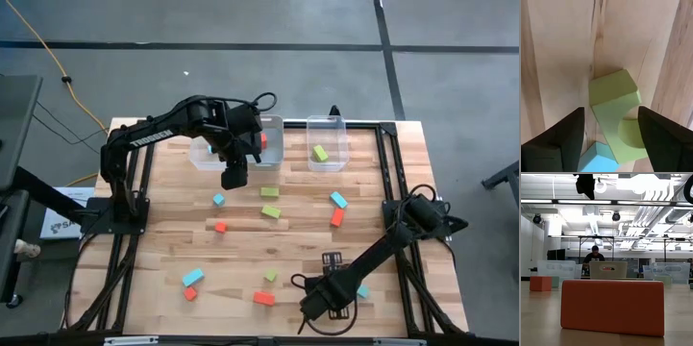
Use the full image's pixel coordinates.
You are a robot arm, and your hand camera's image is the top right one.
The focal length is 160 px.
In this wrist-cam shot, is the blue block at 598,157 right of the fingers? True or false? false
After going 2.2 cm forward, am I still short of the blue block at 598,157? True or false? false
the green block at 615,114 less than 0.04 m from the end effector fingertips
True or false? true
